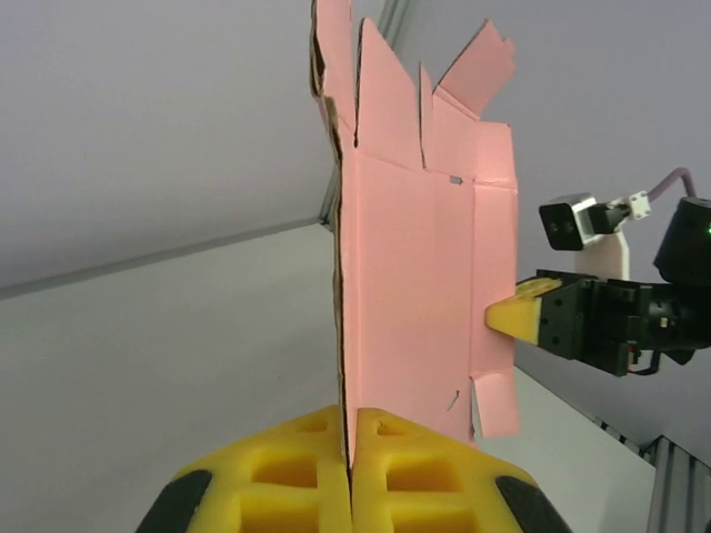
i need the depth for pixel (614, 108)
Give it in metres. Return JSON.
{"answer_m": 0.603}
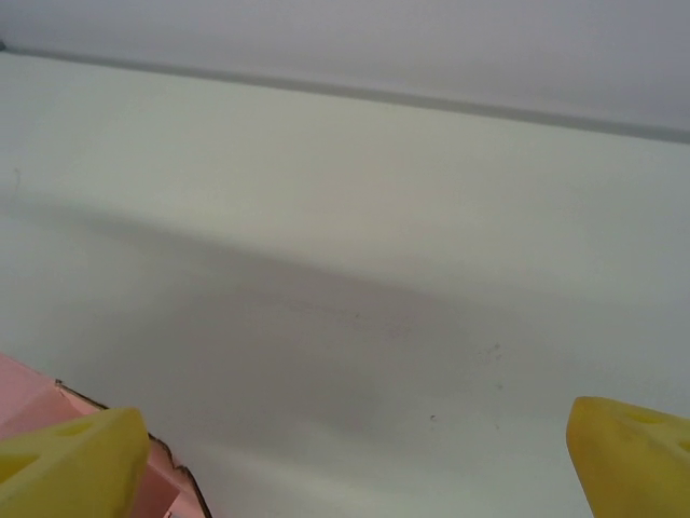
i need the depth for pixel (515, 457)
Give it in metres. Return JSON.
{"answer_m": 0.274}
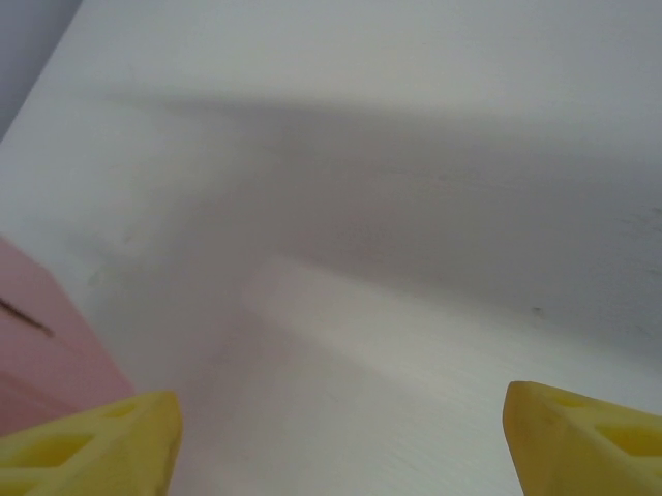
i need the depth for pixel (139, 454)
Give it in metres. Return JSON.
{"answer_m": 0.077}
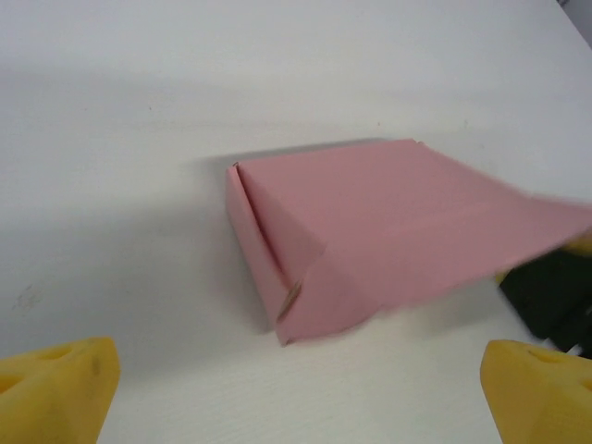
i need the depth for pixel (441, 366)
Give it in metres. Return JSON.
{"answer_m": 0.246}
